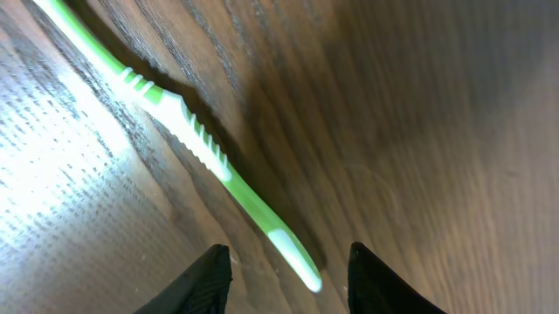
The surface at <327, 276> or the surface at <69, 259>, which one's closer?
The surface at <69, 259>.

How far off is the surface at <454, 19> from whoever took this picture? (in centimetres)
11.4 centimeters.

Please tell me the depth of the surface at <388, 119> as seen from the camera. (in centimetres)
12.6 centimeters.

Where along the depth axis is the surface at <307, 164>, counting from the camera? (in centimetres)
12.7 centimeters.

